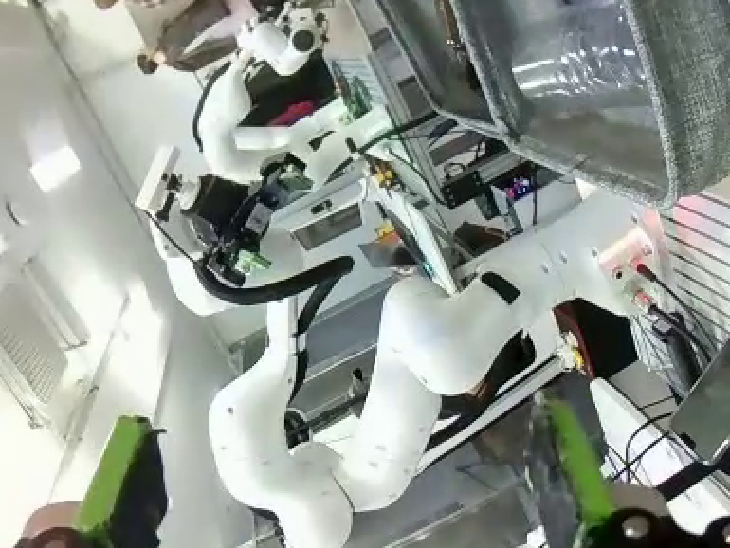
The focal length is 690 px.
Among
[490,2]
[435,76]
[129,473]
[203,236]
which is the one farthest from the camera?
[435,76]

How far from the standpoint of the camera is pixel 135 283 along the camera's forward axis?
172.16 inches

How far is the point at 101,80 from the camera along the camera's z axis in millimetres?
5081

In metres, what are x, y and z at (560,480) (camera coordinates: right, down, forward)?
(0.036, 0.038, 0.120)

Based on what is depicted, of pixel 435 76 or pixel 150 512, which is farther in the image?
pixel 435 76

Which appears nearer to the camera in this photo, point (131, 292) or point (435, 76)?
point (435, 76)

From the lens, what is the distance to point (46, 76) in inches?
175.28

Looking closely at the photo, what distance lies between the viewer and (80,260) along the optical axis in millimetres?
3681

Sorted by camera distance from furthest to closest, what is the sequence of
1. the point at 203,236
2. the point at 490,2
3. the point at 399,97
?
the point at 399,97
the point at 203,236
the point at 490,2

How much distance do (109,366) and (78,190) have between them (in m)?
1.354

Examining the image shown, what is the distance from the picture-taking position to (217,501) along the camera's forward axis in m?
3.910

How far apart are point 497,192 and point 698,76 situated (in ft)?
6.820

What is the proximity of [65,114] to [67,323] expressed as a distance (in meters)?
2.089

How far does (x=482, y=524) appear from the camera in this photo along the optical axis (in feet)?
12.434

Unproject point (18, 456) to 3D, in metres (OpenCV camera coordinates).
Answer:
(-1.287, 0.698, 2.277)

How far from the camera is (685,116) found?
1.025ft

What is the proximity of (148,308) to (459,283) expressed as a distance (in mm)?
3808

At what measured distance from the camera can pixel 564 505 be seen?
0.376 feet

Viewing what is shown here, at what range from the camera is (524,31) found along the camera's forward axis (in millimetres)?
600

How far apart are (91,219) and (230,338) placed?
63.57 inches

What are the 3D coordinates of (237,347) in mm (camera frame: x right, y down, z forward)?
(-1002, 591, 5345)

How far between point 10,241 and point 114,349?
2.941 feet

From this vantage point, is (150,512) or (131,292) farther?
(131,292)
